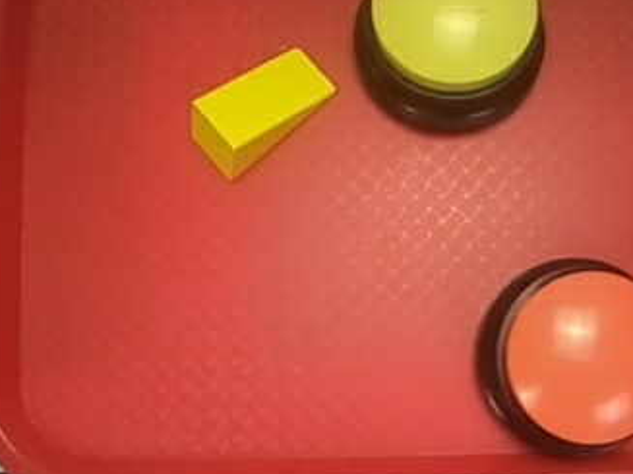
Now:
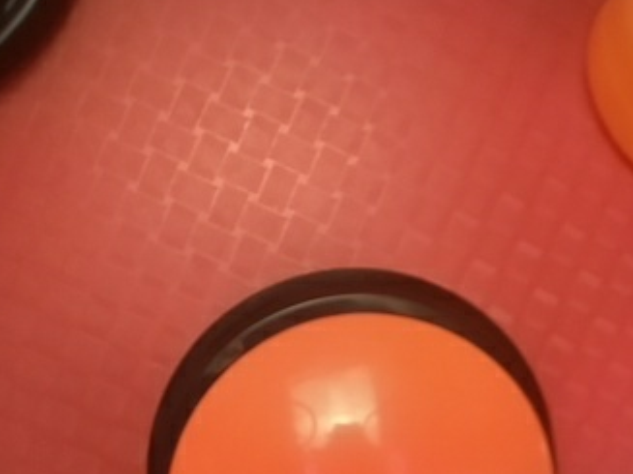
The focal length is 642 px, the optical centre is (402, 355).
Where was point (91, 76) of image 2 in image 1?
[515, 142]
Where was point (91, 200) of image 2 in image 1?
[496, 195]
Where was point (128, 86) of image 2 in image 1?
[529, 152]
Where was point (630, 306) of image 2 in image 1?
out of view
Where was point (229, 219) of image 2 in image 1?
[552, 225]
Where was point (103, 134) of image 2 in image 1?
[511, 169]
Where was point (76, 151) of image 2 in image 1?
[497, 172]
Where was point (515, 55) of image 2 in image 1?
out of view
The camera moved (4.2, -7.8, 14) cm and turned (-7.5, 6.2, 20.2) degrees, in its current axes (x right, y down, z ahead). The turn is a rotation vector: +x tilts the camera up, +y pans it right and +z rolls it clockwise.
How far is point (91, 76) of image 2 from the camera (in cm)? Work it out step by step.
Match in image 1: (515, 142)
Lens distortion: too large to triangulate
Estimated depth ≈ 12.7 cm
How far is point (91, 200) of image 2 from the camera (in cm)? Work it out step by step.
Match in image 1: (496, 195)
Lens distortion: too large to triangulate
Estimated depth ≈ 12.8 cm
